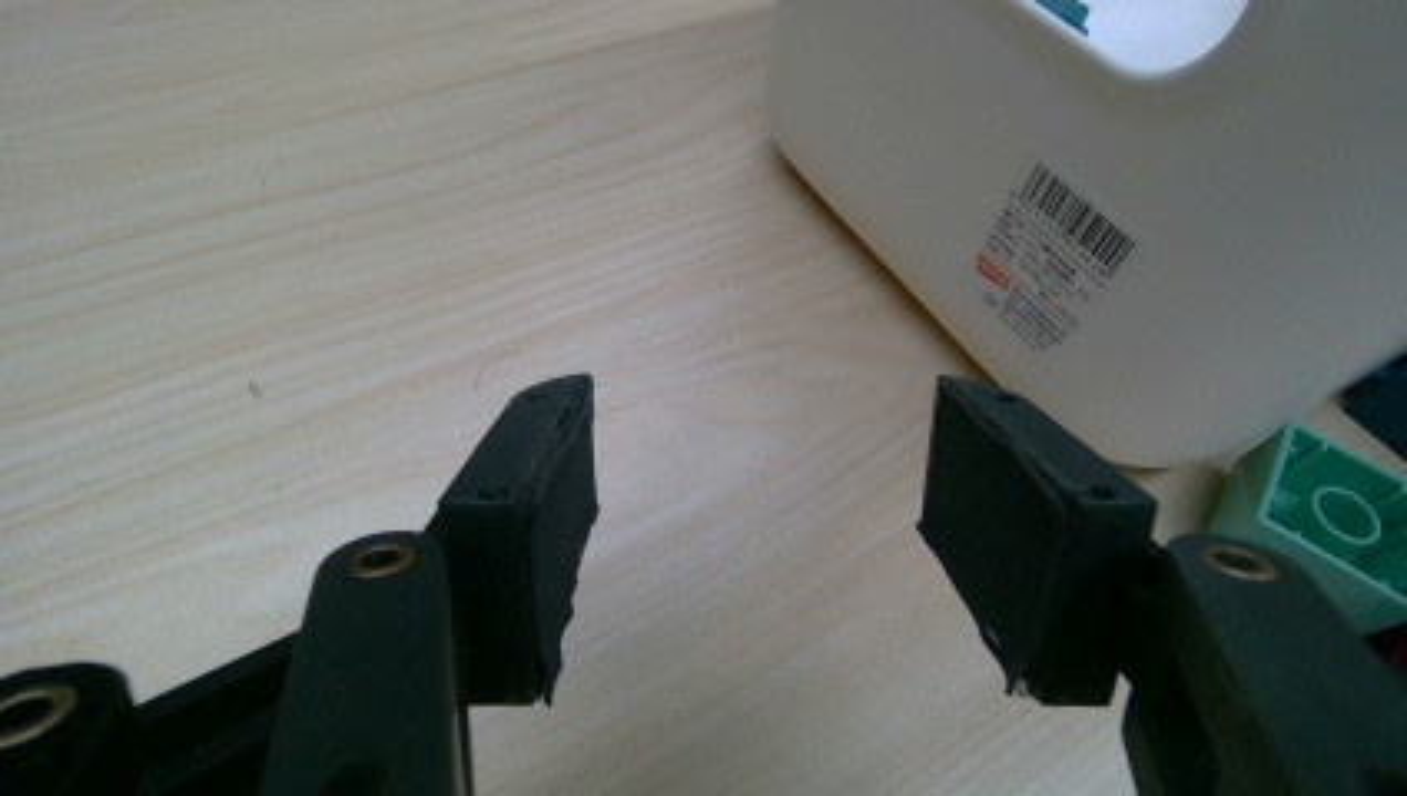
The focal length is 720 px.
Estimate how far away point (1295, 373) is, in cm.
13.1
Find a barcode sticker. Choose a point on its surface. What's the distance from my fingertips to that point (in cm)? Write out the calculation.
Where the fingertips would meet: at (764, 446), depth ≈ 11.4 cm
Barcode sticker: at (1056, 250), depth ≈ 14.2 cm
Ahead = object depth - fingertip depth = 14.2 - 11.4 = 2.8 cm
Right of the fingertips ≈ 6.0 cm
Down from the fingertips ≈ -3.7 cm
Total distance = √(ahead² + right² + down²) = √(2.8² + 6.0² + (-3.7)²) = 7.6 cm
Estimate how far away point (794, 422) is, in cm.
17.8
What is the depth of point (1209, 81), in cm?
10.6
